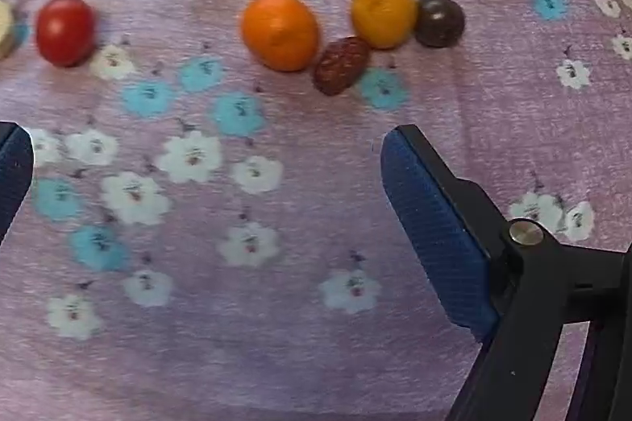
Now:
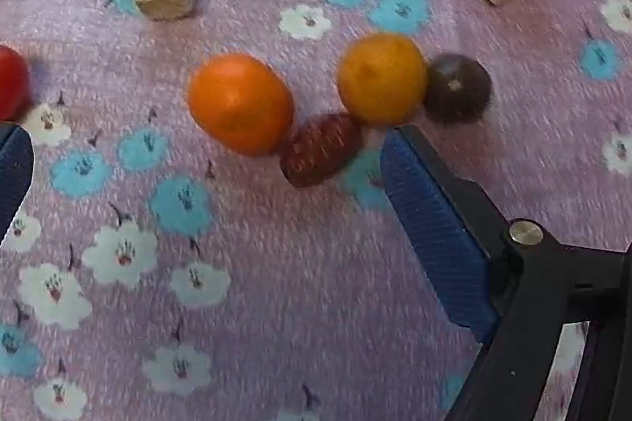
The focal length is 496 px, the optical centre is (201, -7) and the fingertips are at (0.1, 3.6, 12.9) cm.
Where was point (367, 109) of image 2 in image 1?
[374, 33]
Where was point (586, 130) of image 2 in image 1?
[542, 56]
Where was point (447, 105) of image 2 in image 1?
[433, 30]
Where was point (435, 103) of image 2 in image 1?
[423, 30]
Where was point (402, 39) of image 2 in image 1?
out of view
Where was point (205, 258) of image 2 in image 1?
[260, 153]
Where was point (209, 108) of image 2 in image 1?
[258, 34]
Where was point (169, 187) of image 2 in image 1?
[227, 101]
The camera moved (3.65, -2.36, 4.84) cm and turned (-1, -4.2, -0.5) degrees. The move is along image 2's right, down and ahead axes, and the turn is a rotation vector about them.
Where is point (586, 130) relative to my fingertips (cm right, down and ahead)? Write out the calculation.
Match in image 1: (542, 56)
Lens distortion: too large to triangulate
Depth ≈ 14.3 cm
Right of the camera ≈ 14.8 cm
Down from the camera ≈ 5.3 cm
Offset = (right, down, depth) - fingertips = (14.8, 5.3, 14.3) - (0.1, 3.6, 12.9) = (14.7, 1.7, 1.4) cm
Between the fingers? no
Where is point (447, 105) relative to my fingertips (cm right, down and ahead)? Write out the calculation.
Match in image 1: (433, 30)
Lens distortion: too large to triangulate
Depth ≈ 15.1 cm
Right of the camera ≈ 8.4 cm
Down from the camera ≈ 3.8 cm
Offset = (right, down, depth) - fingertips = (8.4, 3.8, 15.1) - (0.1, 3.6, 12.9) = (8.3, 0.2, 2.2) cm
Between the fingers? no
